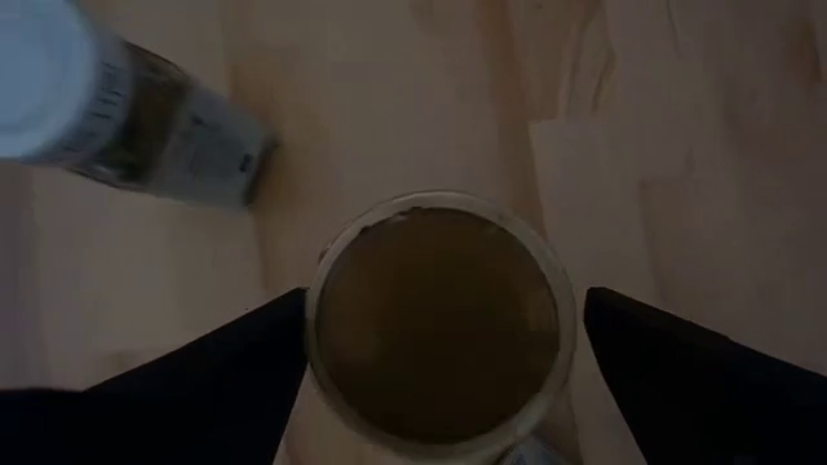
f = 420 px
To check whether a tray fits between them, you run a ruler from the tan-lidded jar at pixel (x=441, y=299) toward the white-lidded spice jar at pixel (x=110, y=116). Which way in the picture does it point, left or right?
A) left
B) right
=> A
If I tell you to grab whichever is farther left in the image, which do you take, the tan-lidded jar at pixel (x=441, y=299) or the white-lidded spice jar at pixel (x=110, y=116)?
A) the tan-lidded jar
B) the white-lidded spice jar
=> B
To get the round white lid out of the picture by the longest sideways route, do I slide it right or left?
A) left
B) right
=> B
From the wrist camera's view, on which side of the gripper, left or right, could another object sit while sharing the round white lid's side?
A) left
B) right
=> A
